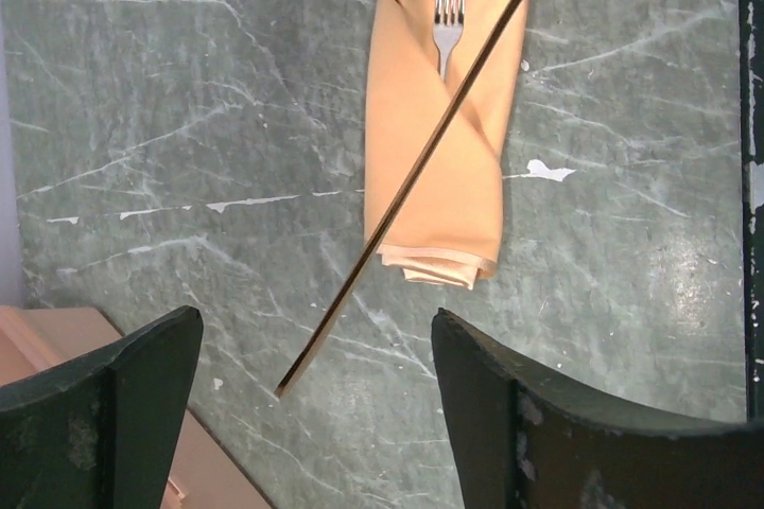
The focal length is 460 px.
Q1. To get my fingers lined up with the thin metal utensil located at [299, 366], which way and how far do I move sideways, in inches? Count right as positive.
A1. -1.1

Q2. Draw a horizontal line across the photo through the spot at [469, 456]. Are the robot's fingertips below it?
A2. no

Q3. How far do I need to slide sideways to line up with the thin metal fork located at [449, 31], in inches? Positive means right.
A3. 3.6

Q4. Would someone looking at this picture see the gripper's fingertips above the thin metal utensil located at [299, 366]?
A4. yes

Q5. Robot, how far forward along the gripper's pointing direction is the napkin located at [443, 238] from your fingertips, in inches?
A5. 6.0

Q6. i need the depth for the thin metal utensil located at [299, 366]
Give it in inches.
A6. 17.0

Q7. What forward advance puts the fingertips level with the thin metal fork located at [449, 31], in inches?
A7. 10.6

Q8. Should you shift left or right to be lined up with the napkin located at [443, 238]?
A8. right

